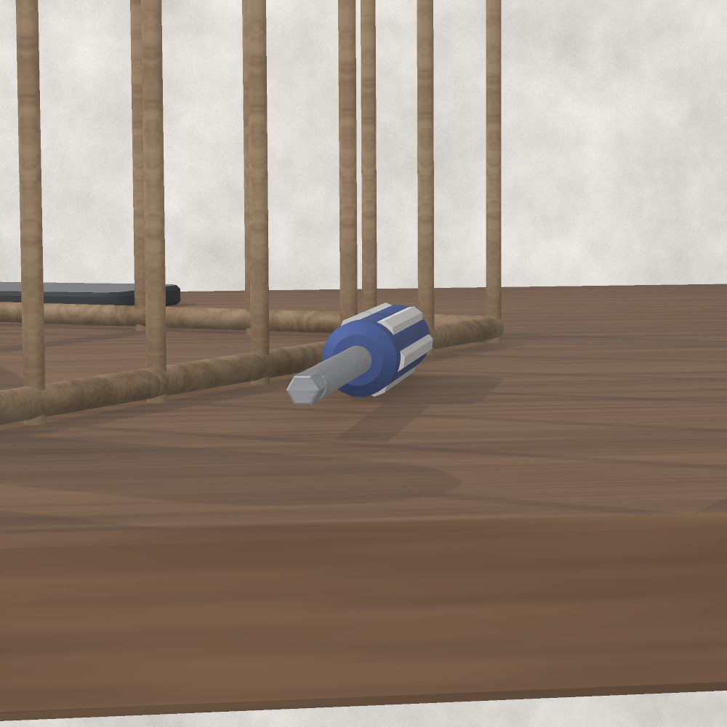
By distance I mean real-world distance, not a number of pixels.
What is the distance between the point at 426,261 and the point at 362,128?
0.08 m

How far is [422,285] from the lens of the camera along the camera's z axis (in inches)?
26.30

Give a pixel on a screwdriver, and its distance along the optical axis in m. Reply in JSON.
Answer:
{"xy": [366, 355], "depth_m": 0.533}

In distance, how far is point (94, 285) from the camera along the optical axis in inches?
36.47

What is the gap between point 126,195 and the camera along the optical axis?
1187 millimetres

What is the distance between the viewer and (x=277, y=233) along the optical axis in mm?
1201

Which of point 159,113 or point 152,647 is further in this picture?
point 159,113

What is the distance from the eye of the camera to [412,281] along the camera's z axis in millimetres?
1215

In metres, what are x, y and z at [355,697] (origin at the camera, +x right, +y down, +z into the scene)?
(-0.001, 0.054, 0.355)

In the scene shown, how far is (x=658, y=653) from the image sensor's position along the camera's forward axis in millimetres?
361

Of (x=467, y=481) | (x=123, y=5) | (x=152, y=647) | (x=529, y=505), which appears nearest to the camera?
(x=152, y=647)

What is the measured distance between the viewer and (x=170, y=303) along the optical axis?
91.7 cm

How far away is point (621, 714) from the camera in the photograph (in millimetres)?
1254

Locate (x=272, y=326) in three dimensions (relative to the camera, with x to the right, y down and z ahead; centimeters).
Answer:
(-3.1, -1.3, 75.1)

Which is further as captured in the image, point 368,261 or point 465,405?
point 368,261

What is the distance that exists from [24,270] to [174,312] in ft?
0.92

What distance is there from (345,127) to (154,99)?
3.94 inches

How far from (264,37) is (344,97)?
5.0 centimetres
